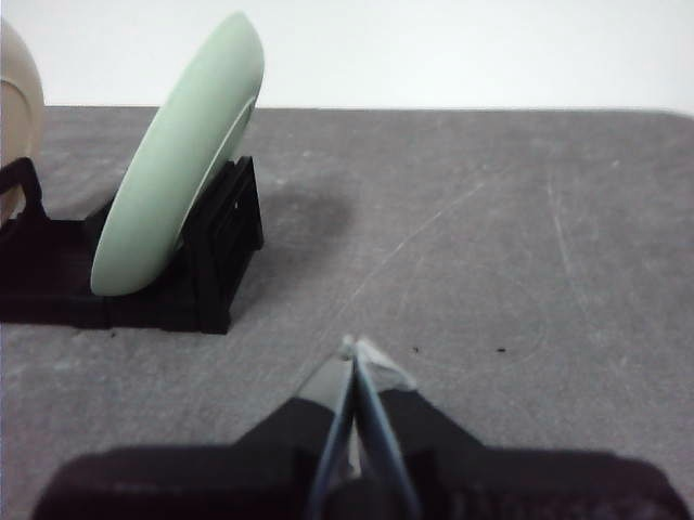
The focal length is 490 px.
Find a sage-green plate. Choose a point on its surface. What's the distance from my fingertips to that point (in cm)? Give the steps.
Where the fingertips would meet: pixel (355, 352), depth ≈ 13.4 cm
Sage-green plate: pixel (179, 152), depth ≈ 23.7 cm
Forward = object depth - fingertip depth = 23.7 - 13.4 = 10.3 cm
Right of the fingertips ≈ -8.5 cm
Down from the fingertips ≈ -7.7 cm
Distance = sqrt(forward^2 + right^2 + down^2) = sqrt(10.3^2 + (-8.5)^2 + (-7.7)^2) = 15.4 cm
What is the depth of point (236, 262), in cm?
36.1
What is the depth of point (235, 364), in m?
0.299
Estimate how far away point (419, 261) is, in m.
0.391
